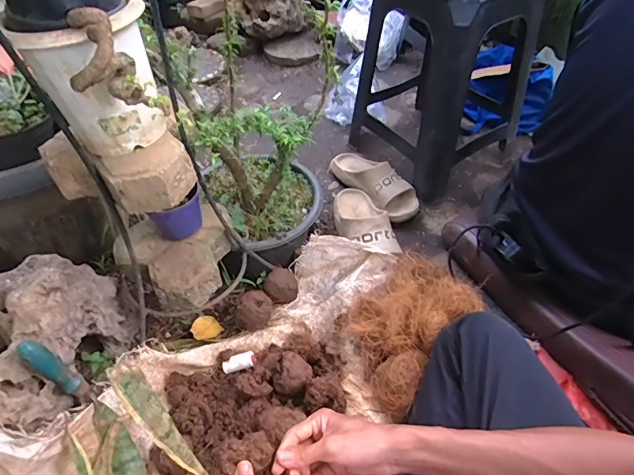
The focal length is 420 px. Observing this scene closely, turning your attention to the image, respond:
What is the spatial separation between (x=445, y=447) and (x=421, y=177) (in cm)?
69.5

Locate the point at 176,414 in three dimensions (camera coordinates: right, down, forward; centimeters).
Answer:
(-22.1, 28.0, 67.0)

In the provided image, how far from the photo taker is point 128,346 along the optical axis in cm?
73.5

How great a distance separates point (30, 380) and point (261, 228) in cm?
43.0

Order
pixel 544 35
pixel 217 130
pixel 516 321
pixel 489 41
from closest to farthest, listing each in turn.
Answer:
pixel 217 130 < pixel 516 321 < pixel 544 35 < pixel 489 41

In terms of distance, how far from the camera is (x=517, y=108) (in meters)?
1.065

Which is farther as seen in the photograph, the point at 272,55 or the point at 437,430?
the point at 272,55

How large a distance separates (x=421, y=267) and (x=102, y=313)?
551 millimetres

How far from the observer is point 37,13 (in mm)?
412

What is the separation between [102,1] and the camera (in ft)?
1.425

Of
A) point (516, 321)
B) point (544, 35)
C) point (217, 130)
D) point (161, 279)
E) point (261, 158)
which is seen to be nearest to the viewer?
point (217, 130)

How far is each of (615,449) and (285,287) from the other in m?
0.527

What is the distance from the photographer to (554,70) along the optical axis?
3.675ft

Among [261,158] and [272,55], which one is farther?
[272,55]

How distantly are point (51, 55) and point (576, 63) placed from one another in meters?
0.783

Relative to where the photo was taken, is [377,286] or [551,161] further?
[377,286]

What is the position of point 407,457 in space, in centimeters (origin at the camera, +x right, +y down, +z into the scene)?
(9.2, 22.2, 42.2)

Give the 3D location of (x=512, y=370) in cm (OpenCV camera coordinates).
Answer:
(26.6, 18.1, 56.1)

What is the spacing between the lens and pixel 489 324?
591 millimetres

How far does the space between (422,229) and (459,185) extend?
0.201 m

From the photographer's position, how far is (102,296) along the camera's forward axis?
69.7 centimetres

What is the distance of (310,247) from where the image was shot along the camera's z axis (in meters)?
0.780

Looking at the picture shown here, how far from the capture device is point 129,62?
1.460 ft
